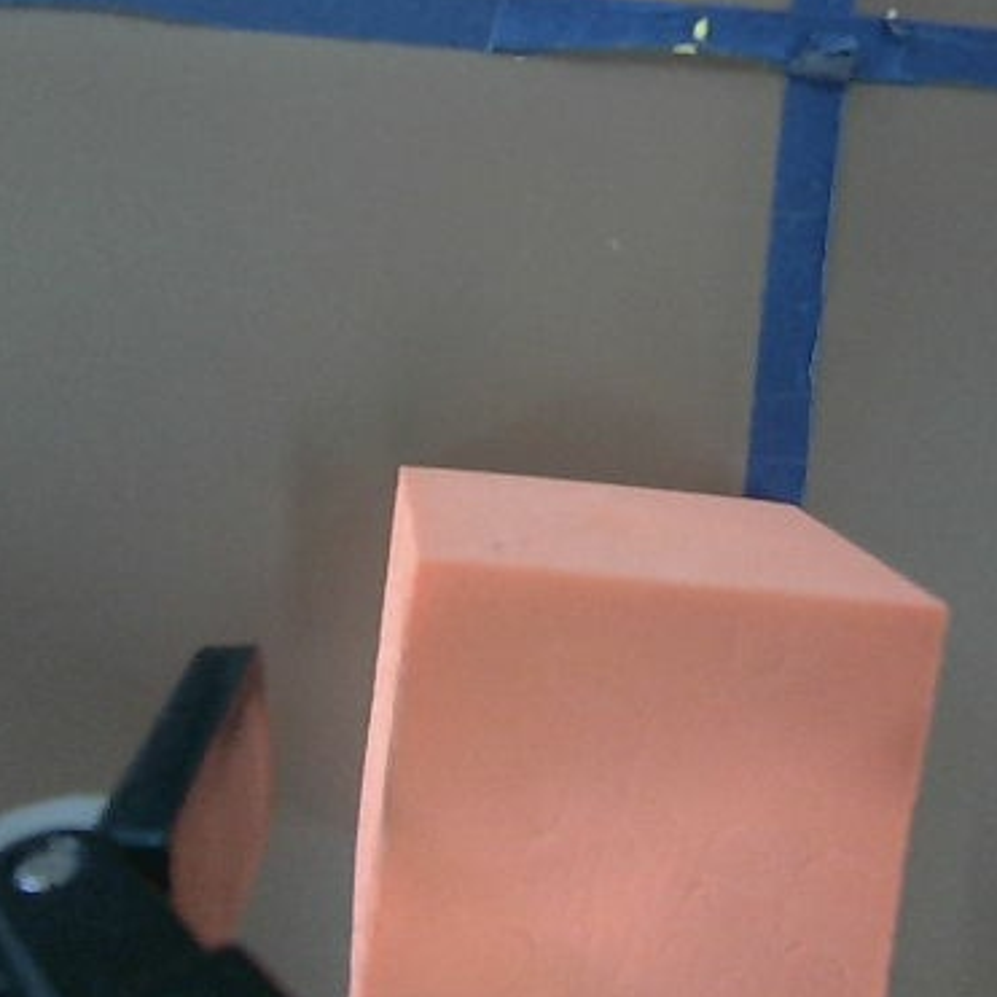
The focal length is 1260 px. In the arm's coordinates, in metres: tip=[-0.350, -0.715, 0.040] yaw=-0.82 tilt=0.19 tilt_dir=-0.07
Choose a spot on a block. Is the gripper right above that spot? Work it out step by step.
Block: at (638, 769)
Where the gripper would land: (639, 680)
Error right in the image ≈ -0.005 m
Error up in the image ≈ -0.004 m
Image right, in the arm's axes = (cos(yaw), sin(yaw)) = (cos(-0.82), sin(-0.82)) = (0.682, -0.731)
Image up, in the arm's axes = (-sin(yaw), cos(yaw)) = (0.731, 0.682)
Move = error right * image right + error up * image up = -0.005 * (0.682, -0.731) + (-0.004) * (0.731, 0.682) = (-0.006, 0.001) m
Target = tip + move = (-0.350, -0.715) + (-0.006, 0.001) = (-0.356, -0.714) m
Length of the move = sqrt((-0.006)^2 + 0.001^2) = 0.006 m
Lined up (within 0.02 m)? 0.006 < 0.02, so yes
